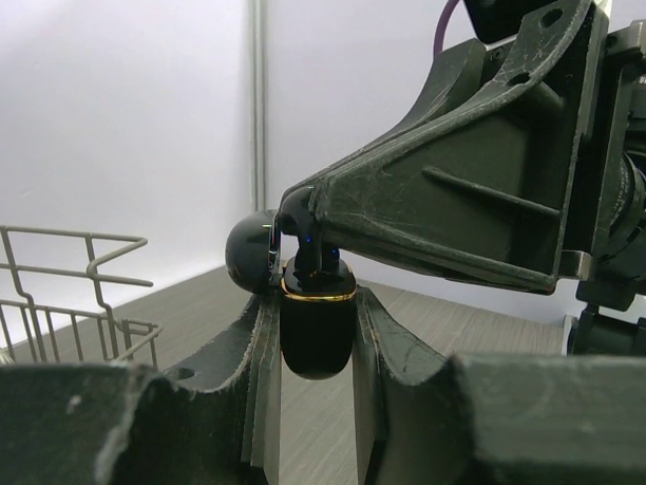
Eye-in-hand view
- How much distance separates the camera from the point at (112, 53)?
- 0.692 metres.
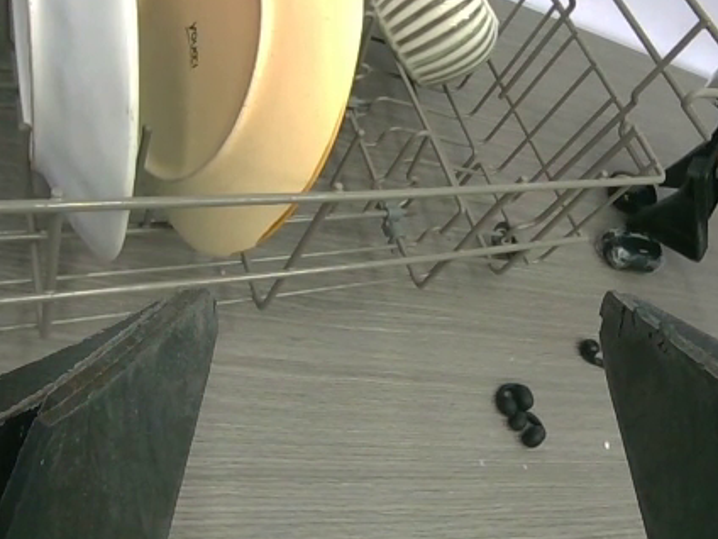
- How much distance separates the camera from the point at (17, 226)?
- 0.391 metres.
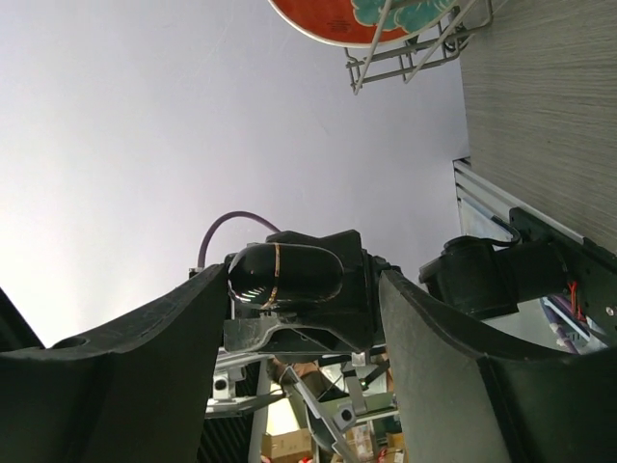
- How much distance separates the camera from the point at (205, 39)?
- 0.588 metres.
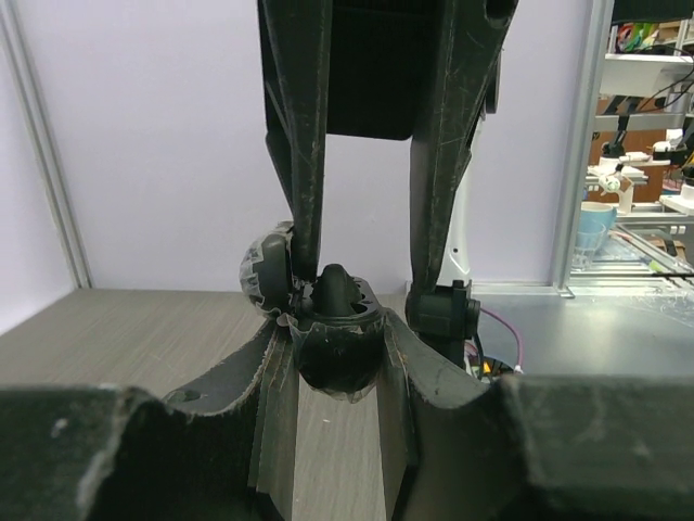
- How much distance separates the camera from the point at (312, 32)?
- 0.112 metres.
